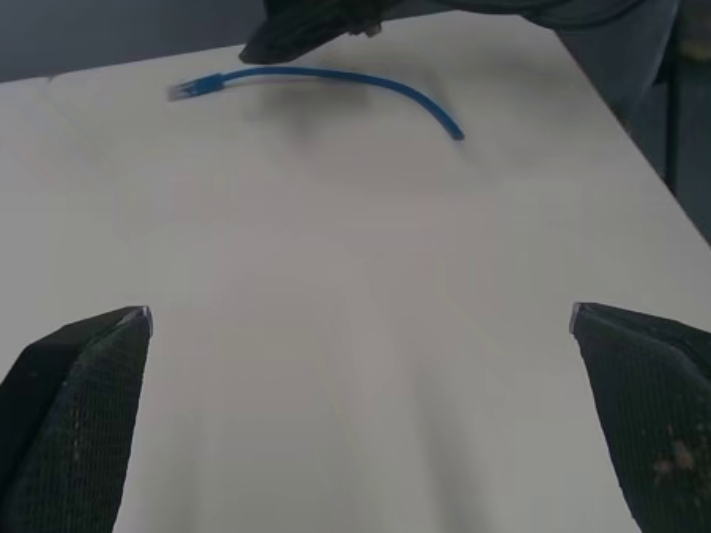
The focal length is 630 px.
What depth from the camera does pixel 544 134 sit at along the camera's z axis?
1.150 feet

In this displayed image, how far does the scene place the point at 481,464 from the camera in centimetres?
21.0

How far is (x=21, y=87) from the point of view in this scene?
513 millimetres

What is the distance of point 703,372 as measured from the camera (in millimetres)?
73

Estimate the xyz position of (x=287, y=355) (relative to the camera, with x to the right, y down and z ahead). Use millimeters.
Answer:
(-27, 36, 247)

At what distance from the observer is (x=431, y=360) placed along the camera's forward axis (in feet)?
0.781

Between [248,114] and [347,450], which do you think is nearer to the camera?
[347,450]

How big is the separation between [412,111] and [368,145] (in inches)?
1.78

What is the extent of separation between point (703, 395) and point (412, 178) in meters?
0.267

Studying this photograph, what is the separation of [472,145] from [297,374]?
6.93 inches

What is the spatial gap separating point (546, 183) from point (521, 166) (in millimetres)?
19

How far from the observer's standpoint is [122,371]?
0.288 feet

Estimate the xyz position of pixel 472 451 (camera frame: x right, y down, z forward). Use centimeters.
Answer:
(3.9, 6.3, 21.3)

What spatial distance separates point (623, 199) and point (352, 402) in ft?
0.562

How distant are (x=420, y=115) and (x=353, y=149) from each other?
5.0 centimetres

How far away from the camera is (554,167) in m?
0.327

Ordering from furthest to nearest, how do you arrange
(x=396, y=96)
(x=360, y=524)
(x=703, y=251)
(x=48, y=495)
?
(x=396, y=96)
(x=703, y=251)
(x=360, y=524)
(x=48, y=495)

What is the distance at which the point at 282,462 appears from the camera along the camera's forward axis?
0.213 meters

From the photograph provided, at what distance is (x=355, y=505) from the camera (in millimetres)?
199

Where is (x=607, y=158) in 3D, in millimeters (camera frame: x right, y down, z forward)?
(131, -56, 331)

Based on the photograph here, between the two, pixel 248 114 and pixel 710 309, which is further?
pixel 248 114

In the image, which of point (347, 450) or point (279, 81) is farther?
point (279, 81)

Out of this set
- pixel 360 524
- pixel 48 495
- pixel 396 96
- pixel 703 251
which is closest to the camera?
pixel 48 495
